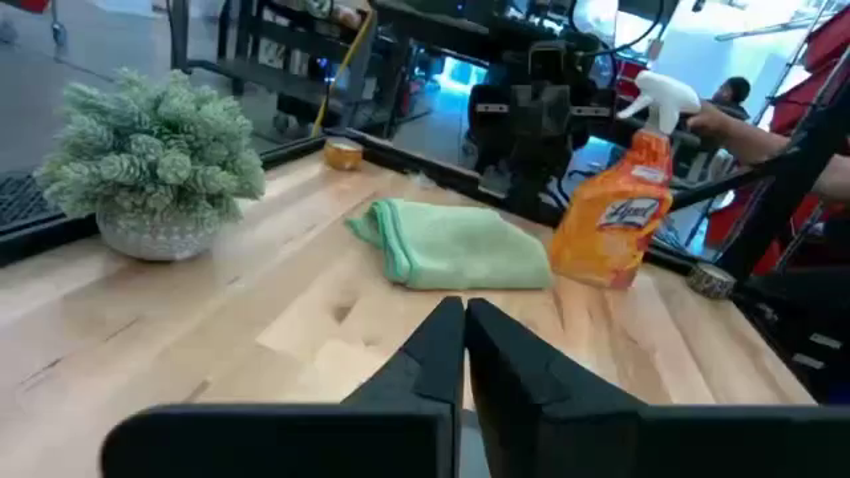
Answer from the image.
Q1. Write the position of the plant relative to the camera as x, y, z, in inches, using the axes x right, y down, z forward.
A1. (-7.4, -2.3, 11.5)

